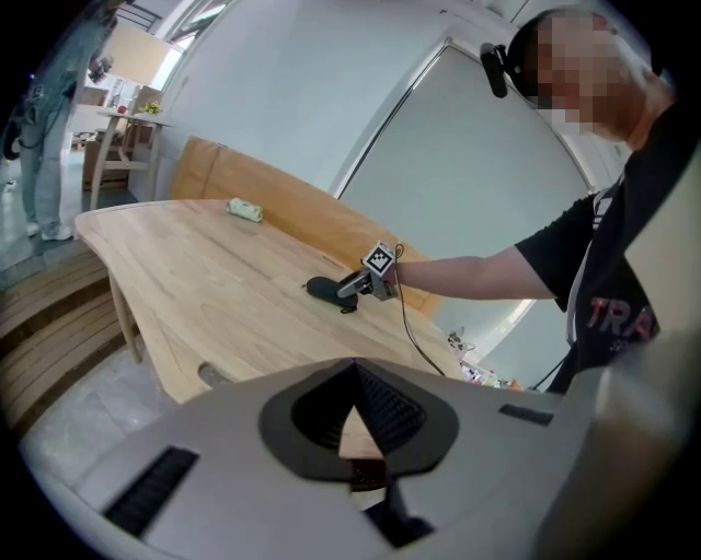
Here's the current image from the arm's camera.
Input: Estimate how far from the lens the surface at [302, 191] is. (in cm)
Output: Roughly 74.4 centimeters from the viewpoint.
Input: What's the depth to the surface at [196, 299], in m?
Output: I'd say 0.251 meters.
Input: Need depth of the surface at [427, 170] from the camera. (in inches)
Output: The camera is 33.7 inches from the surface at [427, 170].
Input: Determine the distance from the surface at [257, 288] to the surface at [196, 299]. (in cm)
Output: About 14.7 centimeters.
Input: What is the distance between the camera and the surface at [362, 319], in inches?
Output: The depth is 20.4 inches.
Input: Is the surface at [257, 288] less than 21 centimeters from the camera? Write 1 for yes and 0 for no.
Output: 0
